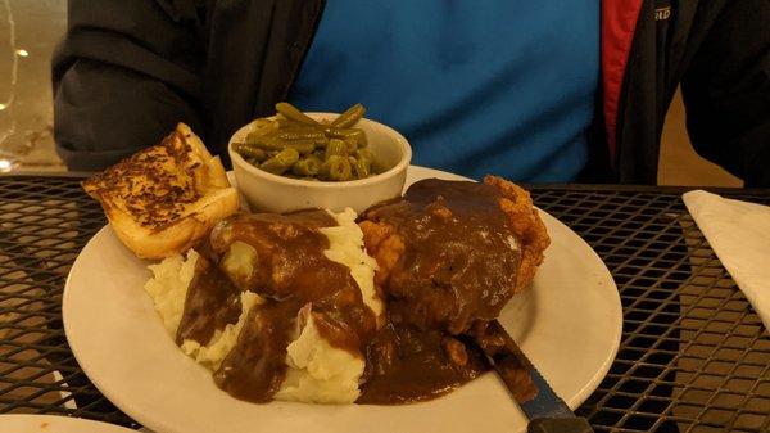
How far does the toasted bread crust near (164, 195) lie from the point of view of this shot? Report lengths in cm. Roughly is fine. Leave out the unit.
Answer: 63
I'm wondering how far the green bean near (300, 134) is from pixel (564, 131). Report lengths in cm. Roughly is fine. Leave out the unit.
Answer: 27
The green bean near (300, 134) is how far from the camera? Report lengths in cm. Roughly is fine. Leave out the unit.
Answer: 66
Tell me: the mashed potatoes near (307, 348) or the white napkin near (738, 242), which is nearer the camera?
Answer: mashed potatoes
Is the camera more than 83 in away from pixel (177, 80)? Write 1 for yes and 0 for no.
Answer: 0
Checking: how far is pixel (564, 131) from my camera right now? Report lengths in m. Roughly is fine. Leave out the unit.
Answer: 0.86
